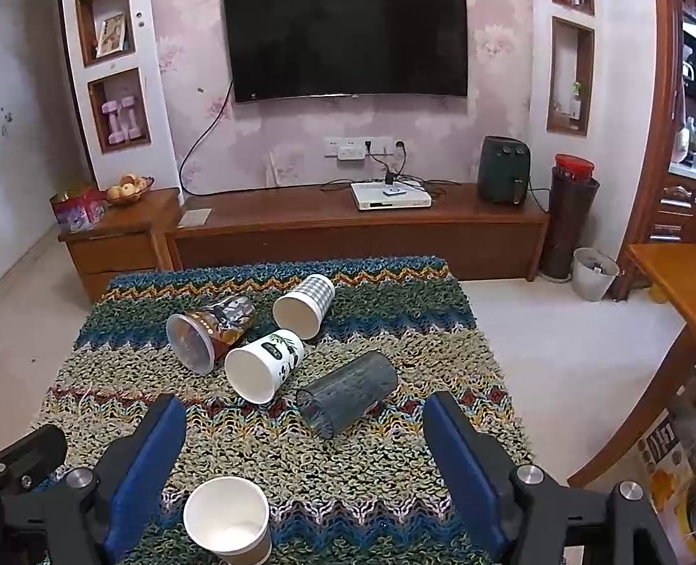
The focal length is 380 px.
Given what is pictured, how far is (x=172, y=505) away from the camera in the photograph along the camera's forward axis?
32.2 cm

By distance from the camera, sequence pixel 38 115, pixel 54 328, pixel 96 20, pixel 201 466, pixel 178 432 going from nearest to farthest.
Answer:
pixel 178 432, pixel 201 466, pixel 96 20, pixel 54 328, pixel 38 115

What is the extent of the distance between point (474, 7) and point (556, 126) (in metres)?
0.721

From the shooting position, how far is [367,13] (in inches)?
53.55

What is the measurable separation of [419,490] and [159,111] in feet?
5.708

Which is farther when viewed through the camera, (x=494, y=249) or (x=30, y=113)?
(x=30, y=113)

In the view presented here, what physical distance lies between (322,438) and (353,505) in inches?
3.52

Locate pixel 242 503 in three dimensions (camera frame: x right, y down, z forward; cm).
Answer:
(-9.1, 20.0, 29.5)

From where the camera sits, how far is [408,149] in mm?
1773

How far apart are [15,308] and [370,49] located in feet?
7.678

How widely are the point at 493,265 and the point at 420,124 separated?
746 millimetres

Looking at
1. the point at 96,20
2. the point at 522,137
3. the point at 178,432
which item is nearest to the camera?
the point at 178,432

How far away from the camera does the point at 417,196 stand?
160.4 cm

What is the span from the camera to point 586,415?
3.728 feet

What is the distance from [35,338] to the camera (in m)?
1.404

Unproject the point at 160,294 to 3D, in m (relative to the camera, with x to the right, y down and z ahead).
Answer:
(-0.333, 0.020, 0.628)

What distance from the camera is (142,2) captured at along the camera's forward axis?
1.141 m

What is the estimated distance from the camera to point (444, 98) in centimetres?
164.0

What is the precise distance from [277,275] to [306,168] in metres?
1.238

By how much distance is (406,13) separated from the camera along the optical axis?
1366mm

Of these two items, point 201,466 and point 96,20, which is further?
point 96,20

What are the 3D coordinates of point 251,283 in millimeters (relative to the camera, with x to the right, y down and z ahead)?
(-167, 2, 651)

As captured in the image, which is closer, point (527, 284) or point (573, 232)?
point (573, 232)
